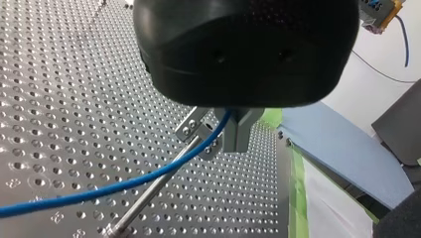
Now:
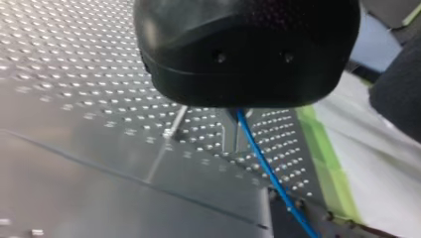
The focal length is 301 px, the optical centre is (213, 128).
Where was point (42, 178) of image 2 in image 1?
out of view
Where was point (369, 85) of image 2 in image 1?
[375, 220]
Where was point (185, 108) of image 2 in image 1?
[138, 204]
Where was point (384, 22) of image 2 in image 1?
[396, 157]
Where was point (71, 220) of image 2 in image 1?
out of view
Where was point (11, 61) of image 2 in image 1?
out of view
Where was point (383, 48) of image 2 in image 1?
[393, 183]
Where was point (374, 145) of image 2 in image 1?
out of view
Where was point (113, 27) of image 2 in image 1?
[107, 91]
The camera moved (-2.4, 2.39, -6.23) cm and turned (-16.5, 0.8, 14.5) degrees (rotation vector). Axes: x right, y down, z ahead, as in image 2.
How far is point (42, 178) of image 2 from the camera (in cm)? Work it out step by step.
Same point in image 1: out of view, so can't triangulate
Depth ≈ 21.8 cm
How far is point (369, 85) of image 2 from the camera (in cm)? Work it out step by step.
Same point in image 1: (375, 220)
Lens distortion: small
Corrected for the turn = (375, 220) rotated by (16.5, -0.8, -14.5) degrees = (372, 90)
Parallax in y = 90 - 85 = 5 px, too small to triangulate
Depth ≈ 92.5 cm
